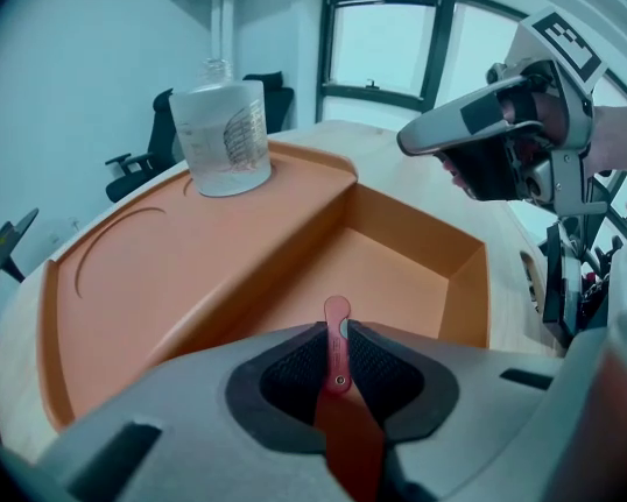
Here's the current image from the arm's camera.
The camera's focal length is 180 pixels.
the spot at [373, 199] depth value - 14.9 centimetres
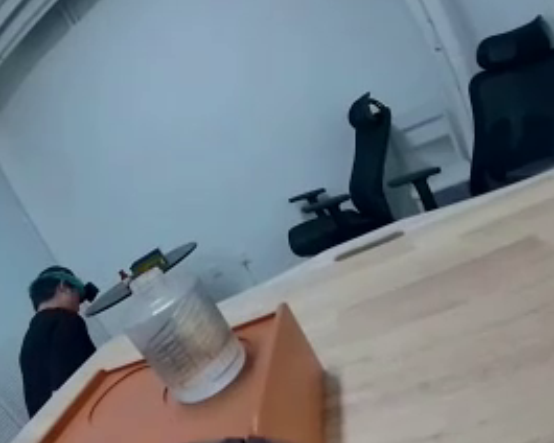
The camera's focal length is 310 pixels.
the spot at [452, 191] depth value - 171.8 centimetres
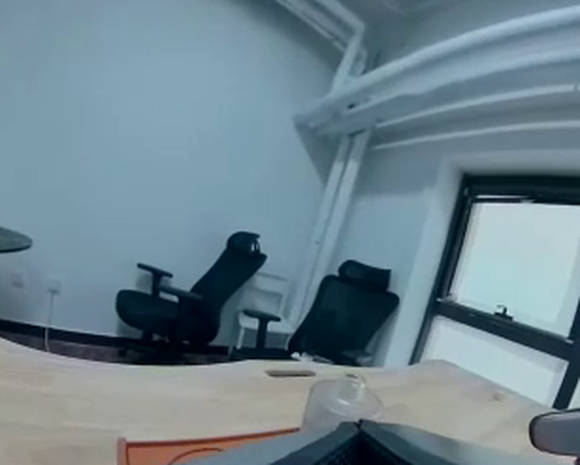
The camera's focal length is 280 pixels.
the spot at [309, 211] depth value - 239.1 centimetres
